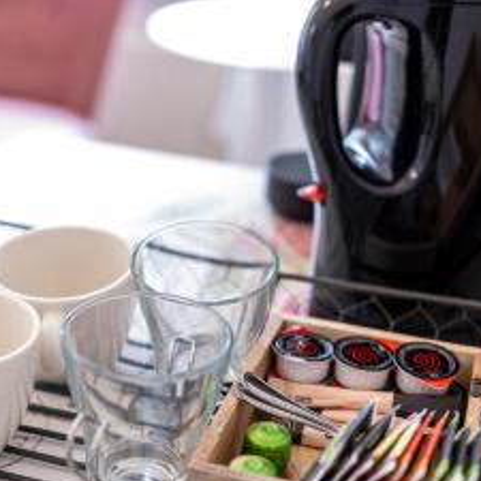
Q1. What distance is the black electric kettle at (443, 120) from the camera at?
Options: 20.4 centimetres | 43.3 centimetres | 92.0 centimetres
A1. 92.0 centimetres

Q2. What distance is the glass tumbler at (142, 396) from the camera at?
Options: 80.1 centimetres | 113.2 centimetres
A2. 80.1 centimetres

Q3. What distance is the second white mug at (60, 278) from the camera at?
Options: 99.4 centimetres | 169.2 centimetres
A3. 99.4 centimetres

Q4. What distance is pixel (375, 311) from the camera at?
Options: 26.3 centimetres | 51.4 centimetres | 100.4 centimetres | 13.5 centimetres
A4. 100.4 centimetres

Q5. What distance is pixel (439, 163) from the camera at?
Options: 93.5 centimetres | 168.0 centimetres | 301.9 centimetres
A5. 93.5 centimetres

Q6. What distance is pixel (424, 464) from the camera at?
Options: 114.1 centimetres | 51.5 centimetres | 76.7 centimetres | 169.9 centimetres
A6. 76.7 centimetres

